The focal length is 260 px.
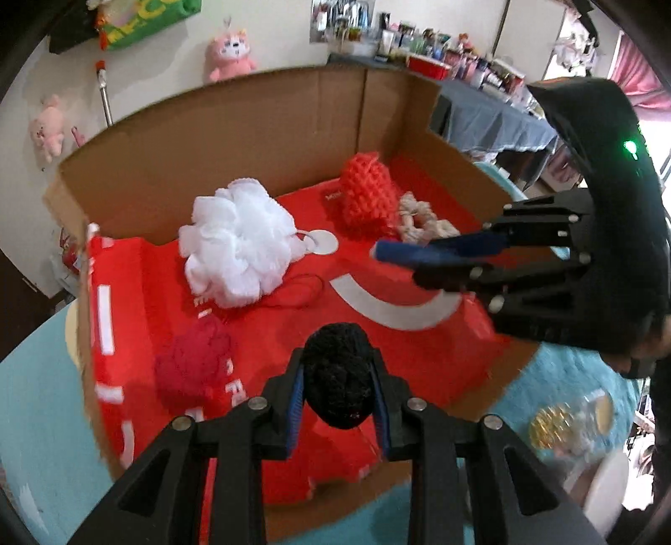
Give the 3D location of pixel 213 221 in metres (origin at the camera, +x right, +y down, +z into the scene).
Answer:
(-0.082, -0.047, 0.154)

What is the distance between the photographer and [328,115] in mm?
205

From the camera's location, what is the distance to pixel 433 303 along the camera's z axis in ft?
0.70

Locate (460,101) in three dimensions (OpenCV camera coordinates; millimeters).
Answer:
(348, -529, 510)

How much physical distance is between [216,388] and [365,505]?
120 mm

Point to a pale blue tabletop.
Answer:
(38,398)

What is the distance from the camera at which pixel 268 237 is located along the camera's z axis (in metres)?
0.17

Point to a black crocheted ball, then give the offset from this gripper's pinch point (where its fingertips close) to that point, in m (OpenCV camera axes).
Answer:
(339,373), offset (0.002, -0.002, -0.033)

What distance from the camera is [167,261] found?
211 mm

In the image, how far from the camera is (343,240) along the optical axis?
24.0 cm

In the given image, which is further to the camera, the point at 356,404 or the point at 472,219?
the point at 472,219

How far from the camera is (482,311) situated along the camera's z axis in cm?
21.3

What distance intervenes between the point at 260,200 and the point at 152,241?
136 mm

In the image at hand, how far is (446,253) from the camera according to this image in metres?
0.16

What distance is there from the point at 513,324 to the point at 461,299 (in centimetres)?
13.4

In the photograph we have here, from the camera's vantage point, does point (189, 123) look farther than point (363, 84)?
No

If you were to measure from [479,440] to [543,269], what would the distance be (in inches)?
3.24

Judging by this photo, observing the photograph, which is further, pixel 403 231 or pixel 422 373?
pixel 403 231

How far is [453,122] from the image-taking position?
0.55 metres
